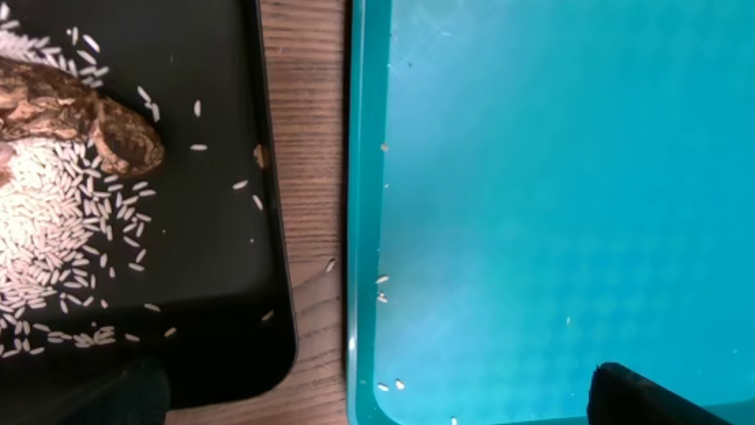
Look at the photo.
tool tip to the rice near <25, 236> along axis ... 8.8 cm
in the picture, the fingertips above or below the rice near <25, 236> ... below
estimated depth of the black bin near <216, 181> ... 18.8 cm
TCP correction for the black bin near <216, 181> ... left 6.9 cm and up 0.6 cm
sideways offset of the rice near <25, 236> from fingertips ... left 14.5 cm
